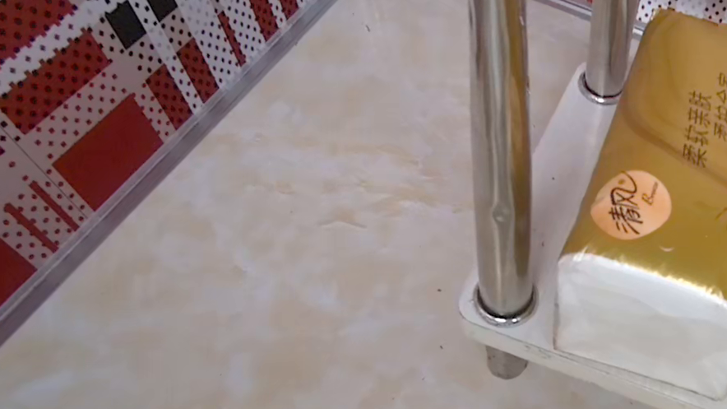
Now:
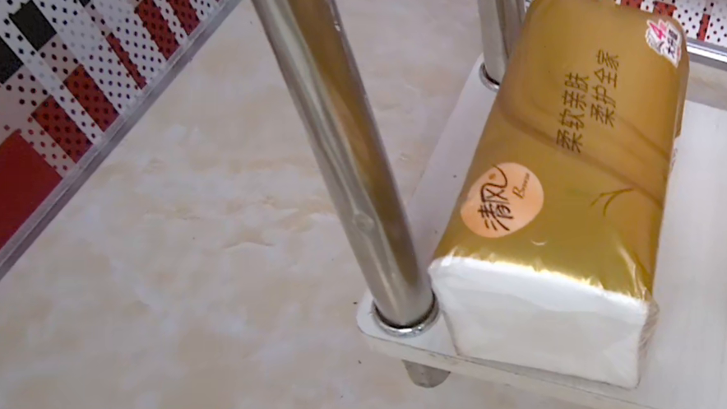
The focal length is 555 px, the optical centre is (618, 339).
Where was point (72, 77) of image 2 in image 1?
[185, 49]
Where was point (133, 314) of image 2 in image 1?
[231, 279]
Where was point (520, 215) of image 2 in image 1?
[649, 220]
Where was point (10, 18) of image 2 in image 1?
out of view
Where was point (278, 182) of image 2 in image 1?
[371, 167]
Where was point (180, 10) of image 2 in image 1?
out of view
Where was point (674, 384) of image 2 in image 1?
out of view
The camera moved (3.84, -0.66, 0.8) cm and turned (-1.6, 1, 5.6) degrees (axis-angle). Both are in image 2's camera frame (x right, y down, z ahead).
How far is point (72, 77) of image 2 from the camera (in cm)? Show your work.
Same point in image 1: (185, 49)
Lens distortion: small, but non-square pixels can throw off triangulation
Depth ≈ 38.2 cm
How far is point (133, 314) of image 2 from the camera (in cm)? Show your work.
Same point in image 1: (231, 279)
Lens distortion: small
Without the rotation = (231, 279) rotated by (1.6, -1, -5.6) degrees = (211, 302)
Disparity in x = 211 − 133 = 78 px
Pixels from centre = 211 − 618 = -407 px
Depth = (focal length × move right − pixels from centre × move ahead) ÷ disparity = (555 × 3.84 − (-407) × 0.8) ÷ 78 = (2131.2 − (-325.6)) ÷ 78 = 2456.8 ÷ 78 = 31.5 cm
